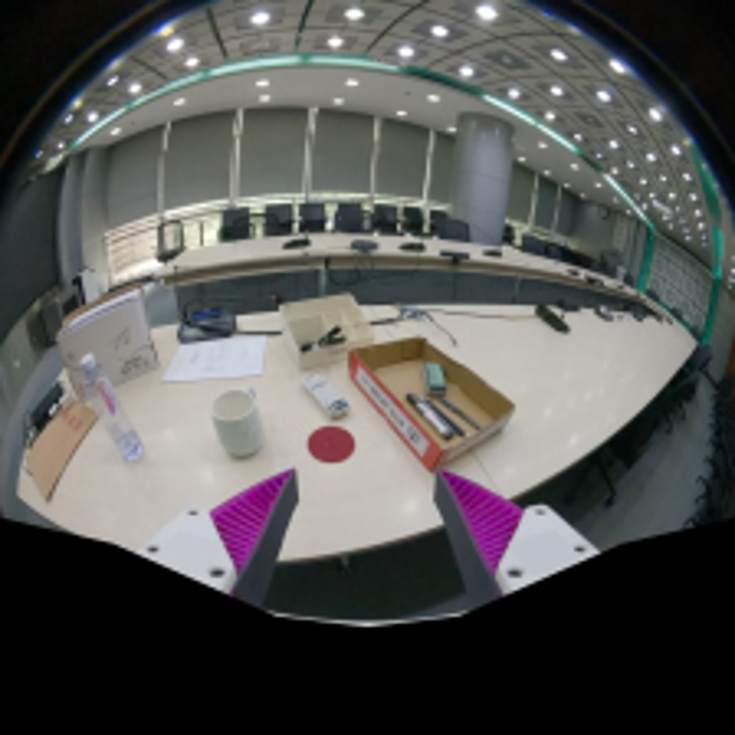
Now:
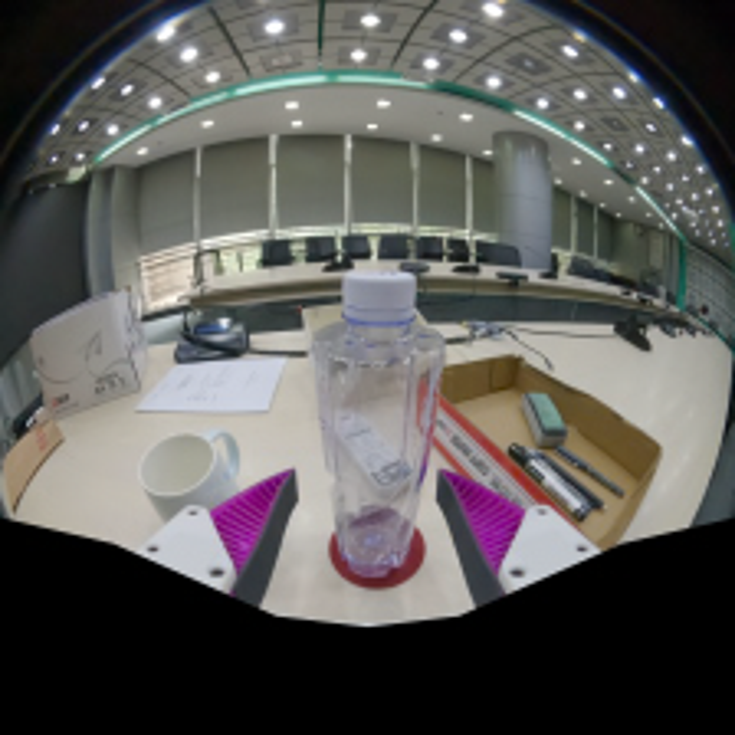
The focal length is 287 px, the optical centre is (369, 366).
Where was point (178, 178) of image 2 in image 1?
[146, 153]
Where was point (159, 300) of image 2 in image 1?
[122, 272]
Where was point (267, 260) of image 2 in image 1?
[227, 230]
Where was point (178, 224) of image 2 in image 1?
[143, 198]
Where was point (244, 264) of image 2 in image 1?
[205, 233]
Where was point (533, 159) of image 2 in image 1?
[496, 139]
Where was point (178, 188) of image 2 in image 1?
[145, 163]
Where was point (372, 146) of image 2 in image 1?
[336, 118]
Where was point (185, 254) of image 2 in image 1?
[148, 226]
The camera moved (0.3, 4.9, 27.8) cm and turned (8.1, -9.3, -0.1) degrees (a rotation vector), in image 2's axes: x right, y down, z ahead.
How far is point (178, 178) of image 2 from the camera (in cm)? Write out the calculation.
In image 1: (146, 153)
Lens distortion: too large to triangulate
Depth ≈ 328.0 cm
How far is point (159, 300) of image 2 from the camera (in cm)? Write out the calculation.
In image 1: (122, 272)
Lens distortion: too large to triangulate
Depth ≈ 411.8 cm
